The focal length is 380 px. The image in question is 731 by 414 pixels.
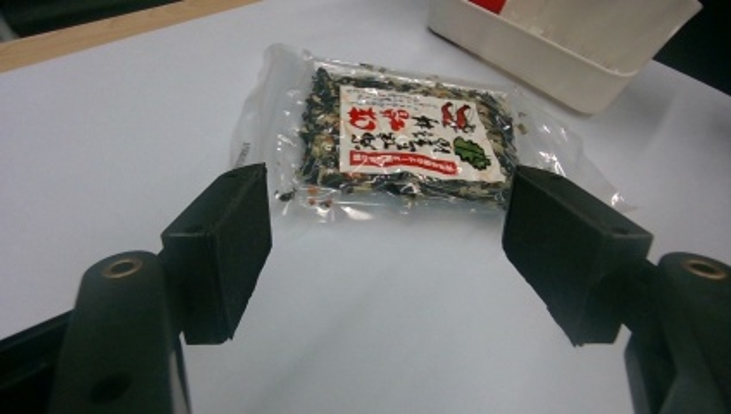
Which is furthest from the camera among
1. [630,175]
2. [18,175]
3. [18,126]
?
[630,175]

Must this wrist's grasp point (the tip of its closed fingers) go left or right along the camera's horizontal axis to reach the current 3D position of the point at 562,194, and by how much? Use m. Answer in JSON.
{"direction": "right", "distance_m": 0.042}

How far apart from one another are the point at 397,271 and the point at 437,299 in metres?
0.028

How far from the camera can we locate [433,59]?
0.393 metres

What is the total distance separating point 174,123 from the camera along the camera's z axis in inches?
10.77

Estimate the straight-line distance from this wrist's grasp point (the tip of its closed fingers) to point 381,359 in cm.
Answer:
12.0

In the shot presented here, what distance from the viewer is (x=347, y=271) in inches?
8.75

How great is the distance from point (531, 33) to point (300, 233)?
290 millimetres

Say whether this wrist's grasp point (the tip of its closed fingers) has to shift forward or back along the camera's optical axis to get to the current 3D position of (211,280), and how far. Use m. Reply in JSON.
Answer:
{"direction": "back", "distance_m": 0.034}

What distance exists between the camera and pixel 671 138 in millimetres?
377

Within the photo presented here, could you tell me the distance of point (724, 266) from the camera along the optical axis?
0.228ft

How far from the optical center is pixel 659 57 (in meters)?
0.510

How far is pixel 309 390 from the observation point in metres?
0.179

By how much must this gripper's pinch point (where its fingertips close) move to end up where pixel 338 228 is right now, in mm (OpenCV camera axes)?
(-22, 18, 132)

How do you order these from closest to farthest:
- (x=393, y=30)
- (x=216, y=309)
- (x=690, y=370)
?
(x=690, y=370)
(x=216, y=309)
(x=393, y=30)

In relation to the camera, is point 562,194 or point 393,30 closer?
point 562,194

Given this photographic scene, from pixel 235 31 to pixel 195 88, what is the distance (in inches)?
3.84

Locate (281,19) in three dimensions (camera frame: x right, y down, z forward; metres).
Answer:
(-0.088, -0.198, 0.392)

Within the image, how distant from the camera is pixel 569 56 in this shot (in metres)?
0.339

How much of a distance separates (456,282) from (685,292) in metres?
0.171

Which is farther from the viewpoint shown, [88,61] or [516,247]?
[88,61]

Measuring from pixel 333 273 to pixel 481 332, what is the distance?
3.59 inches

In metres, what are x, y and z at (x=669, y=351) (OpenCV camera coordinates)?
(0.050, 0.023, 0.060)

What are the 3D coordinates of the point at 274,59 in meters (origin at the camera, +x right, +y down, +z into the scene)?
(-0.080, -0.131, 0.329)

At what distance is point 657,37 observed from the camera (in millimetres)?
384

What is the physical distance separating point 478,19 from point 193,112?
28.7 centimetres

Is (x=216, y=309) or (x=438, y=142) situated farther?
(x=438, y=142)
